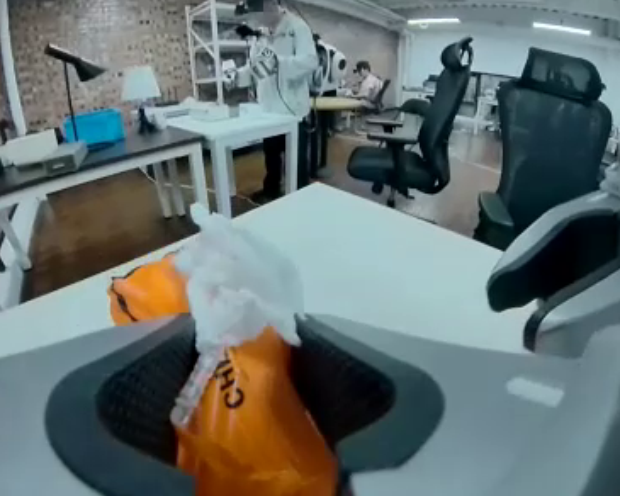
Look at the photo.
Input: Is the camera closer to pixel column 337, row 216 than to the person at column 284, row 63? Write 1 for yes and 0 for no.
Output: 1
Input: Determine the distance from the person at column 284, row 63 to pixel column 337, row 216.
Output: Close to 1.16m.
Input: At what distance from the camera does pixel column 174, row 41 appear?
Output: 1.97m, roughly.
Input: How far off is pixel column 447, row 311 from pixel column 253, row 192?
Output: I get 1.85m.
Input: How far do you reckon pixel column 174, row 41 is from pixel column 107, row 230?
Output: ~2.28m
